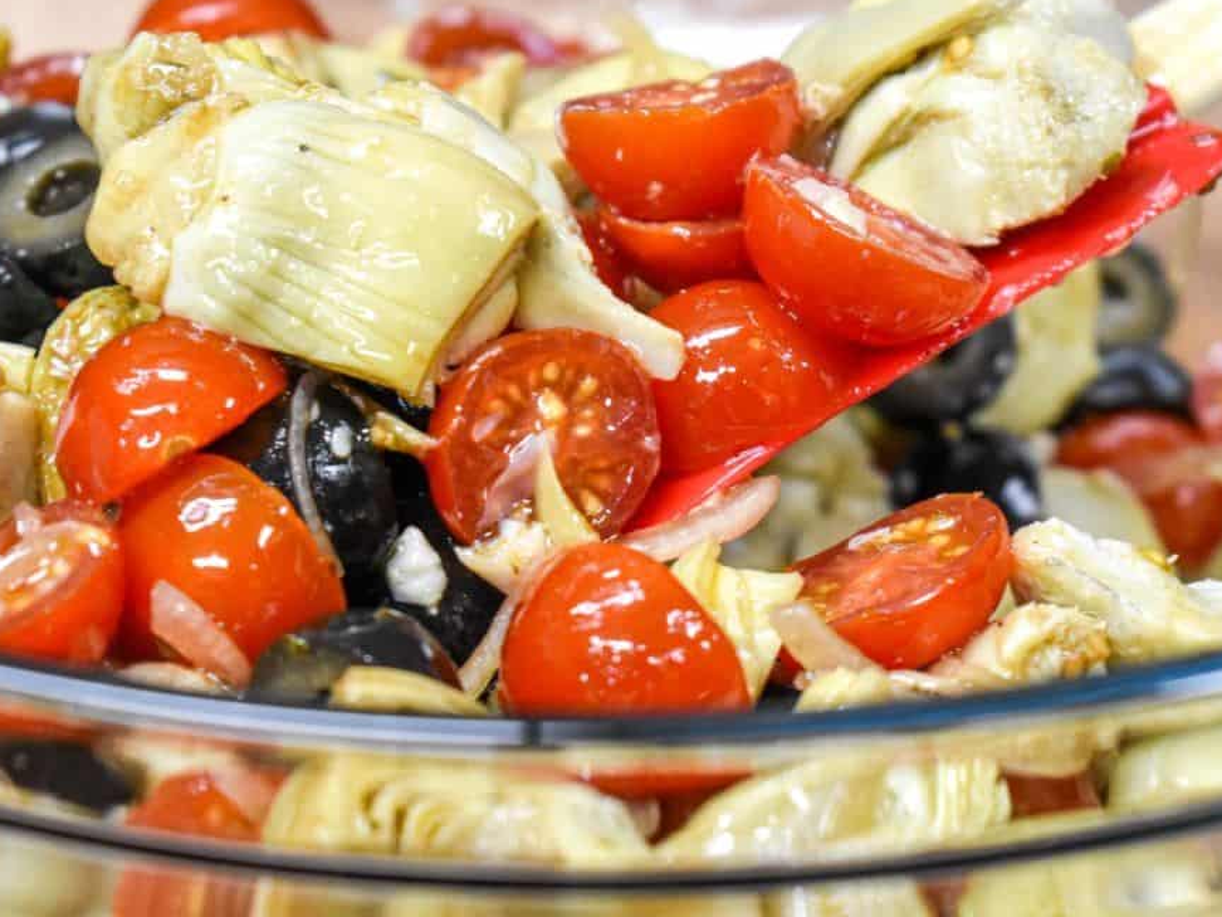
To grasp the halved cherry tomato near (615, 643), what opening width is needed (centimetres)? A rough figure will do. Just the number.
2
